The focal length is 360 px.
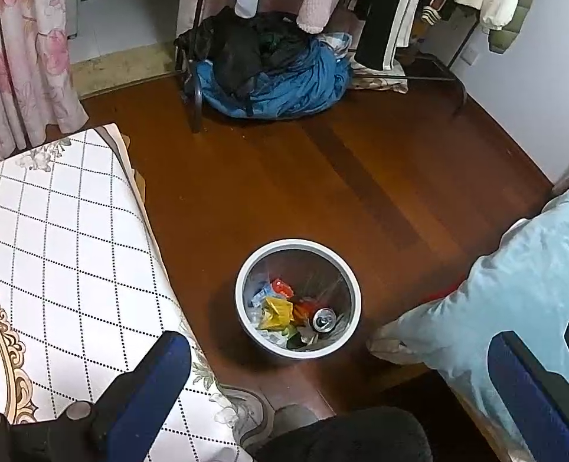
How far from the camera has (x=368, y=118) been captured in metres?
1.471

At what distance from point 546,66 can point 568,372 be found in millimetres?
1590

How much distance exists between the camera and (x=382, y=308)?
100.0cm

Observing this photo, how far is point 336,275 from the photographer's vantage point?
0.749 metres

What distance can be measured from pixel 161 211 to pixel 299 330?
526 mm

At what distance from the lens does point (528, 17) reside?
1249 mm

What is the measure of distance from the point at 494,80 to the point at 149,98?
1680 millimetres

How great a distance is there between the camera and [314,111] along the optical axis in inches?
52.52

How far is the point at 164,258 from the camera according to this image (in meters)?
0.950

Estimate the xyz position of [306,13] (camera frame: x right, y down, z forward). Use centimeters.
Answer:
(4.7, -69.2, 100.7)

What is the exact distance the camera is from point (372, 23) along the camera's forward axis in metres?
1.111

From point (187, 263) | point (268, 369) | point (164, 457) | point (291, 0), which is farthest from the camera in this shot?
point (291, 0)

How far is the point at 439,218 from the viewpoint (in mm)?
1249

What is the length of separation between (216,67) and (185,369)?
3.833ft

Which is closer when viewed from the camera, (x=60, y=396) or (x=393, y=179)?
(x=60, y=396)

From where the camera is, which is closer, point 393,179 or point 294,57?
point 294,57

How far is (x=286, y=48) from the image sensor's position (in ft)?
3.597

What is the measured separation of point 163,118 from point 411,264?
996 mm

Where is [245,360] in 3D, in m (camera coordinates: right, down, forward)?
(-0.102, 0.315, 0.850)

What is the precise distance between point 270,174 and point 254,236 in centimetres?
24.8

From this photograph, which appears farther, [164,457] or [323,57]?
[323,57]

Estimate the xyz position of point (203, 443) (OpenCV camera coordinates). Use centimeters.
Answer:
(-10.4, 24.9, 37.1)

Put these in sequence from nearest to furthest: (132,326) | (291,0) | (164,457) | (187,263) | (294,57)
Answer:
(164,457), (132,326), (187,263), (294,57), (291,0)
